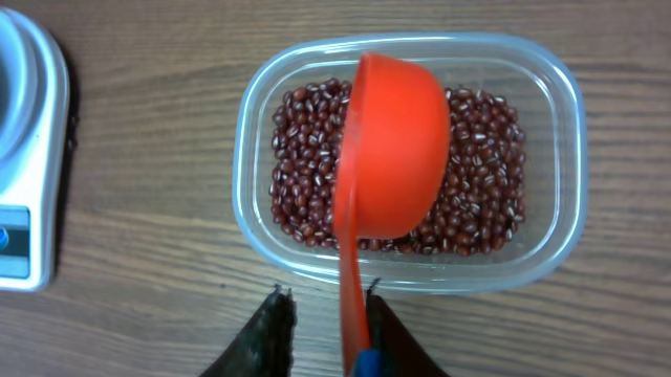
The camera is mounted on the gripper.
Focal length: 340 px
1. Along the approach vector, what's the offset from the TCP to the scale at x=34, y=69, in millimetres? Format: JSON
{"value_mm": 192}
2. hmm, the scoop... left of my hand or right? Format: JSON
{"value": "right"}
3. how far do the fingers have to go forward to get to the bowl at x=499, y=63
Measure in millimetres. Format: JSON
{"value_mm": 98}
4. The bowl at x=499, y=63: lateral and vertical shift needed to align the TCP, in millimetres? Format: JSON Count right and down as positive.
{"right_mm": 78, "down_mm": -58}
5. In the wrist camera image, what side-to-side and up-down translation aligns the tool tip with the scale, in millimetres? Format: JSON Positive means right and down.
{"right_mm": -224, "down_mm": -46}
